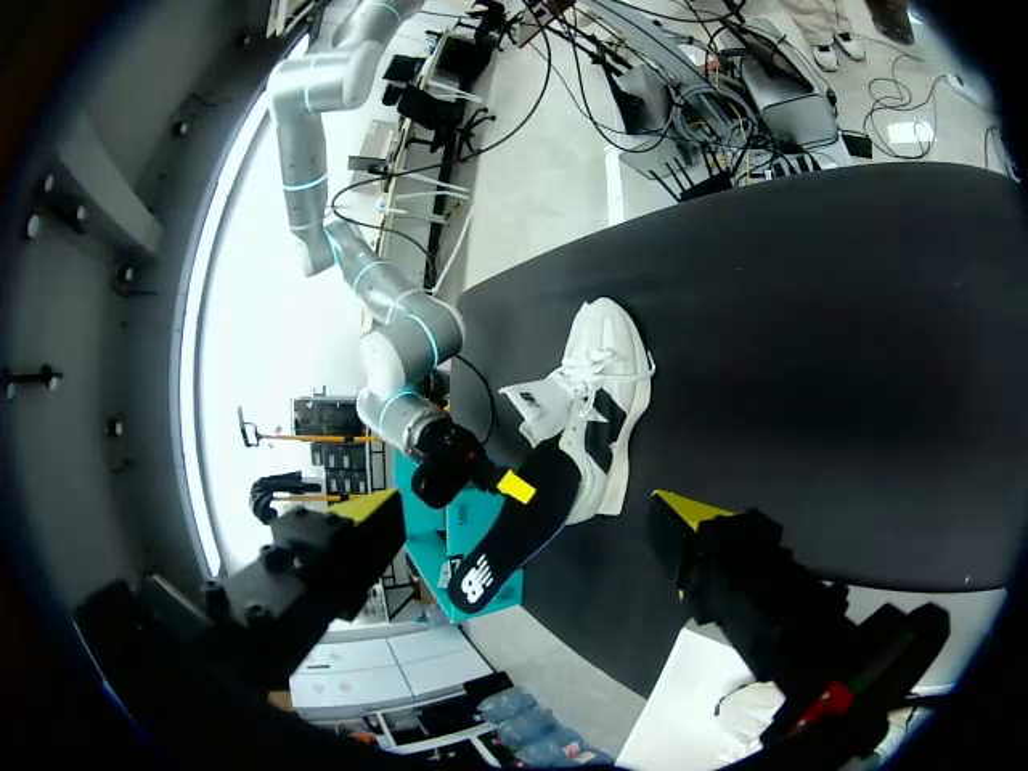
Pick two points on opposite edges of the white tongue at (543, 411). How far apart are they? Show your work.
Physical span ≈ 6.2 cm
Edges: (528, 383), (556, 434)
Apparent span = √((556 - 528)² + (434 - 383)²) = 58 px
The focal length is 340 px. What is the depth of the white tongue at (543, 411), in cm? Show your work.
Depth = focal length · physical span / apparent span = 340 · 6.2 / 58 = 36.3 cm
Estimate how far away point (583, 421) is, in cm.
37.4
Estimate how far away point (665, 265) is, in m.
0.370
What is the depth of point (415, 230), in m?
3.320
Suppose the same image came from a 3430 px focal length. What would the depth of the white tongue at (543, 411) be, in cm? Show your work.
Depth = focal length · physical span / apparent span = 3430 · 6.2 / 58 = 366.7 cm
